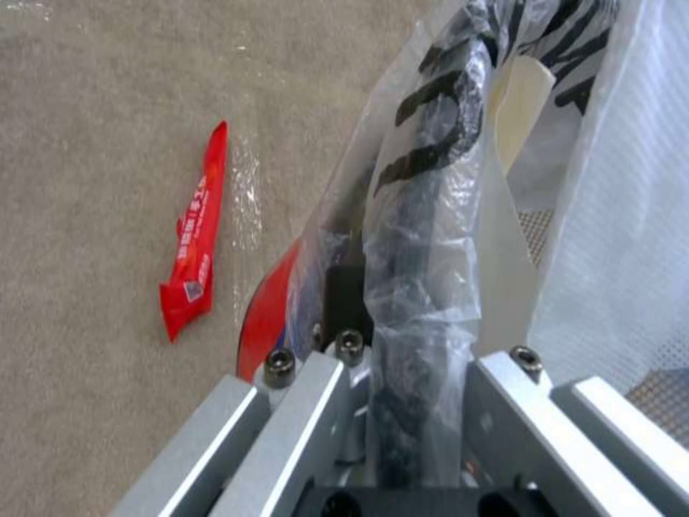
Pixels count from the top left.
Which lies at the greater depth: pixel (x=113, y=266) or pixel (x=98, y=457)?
Pixel (x=113, y=266).
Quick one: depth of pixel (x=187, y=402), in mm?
409 millimetres.
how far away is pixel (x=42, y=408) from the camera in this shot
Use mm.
358 millimetres.
